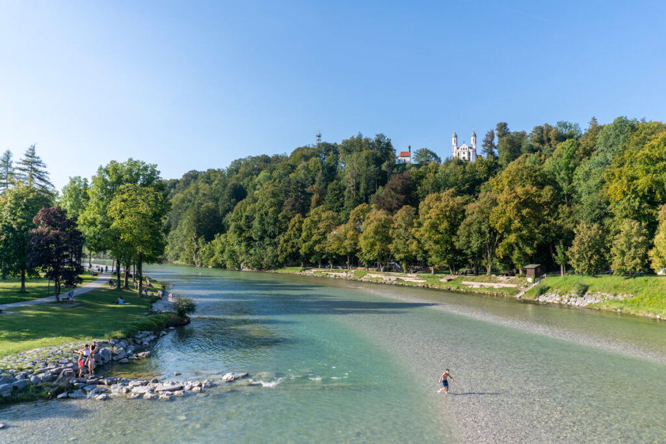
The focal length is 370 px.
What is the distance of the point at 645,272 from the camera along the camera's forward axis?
50.7 metres

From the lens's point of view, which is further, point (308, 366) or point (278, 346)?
point (278, 346)

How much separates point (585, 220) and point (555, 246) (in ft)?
22.6

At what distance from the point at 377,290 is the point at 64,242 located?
48.0 meters

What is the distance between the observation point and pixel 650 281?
144 feet

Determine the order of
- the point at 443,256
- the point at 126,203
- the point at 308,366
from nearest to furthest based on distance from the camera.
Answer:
1. the point at 308,366
2. the point at 126,203
3. the point at 443,256

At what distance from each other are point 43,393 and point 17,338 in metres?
6.82

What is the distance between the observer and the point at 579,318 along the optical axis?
39.0 m

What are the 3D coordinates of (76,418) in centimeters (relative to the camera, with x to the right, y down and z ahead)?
(-1048, 802, 1528)

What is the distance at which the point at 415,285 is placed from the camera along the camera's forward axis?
7512 centimetres

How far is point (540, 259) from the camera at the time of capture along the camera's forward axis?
236 feet

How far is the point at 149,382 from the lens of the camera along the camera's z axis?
1891 cm

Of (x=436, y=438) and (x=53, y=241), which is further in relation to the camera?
(x=53, y=241)

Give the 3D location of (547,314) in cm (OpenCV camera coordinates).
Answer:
(2406, 1037, 4200)

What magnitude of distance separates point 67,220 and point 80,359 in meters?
18.6

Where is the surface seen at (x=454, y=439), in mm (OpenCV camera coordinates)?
(4717, 8427, 14469)

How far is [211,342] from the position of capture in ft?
90.8

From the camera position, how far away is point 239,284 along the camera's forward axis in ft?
247

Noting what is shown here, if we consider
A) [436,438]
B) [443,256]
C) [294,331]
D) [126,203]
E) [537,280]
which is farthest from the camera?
[443,256]

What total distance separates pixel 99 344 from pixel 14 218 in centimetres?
2071

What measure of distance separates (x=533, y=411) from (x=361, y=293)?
148 ft

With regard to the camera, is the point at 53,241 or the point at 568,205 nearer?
the point at 53,241

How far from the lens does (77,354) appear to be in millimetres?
20797
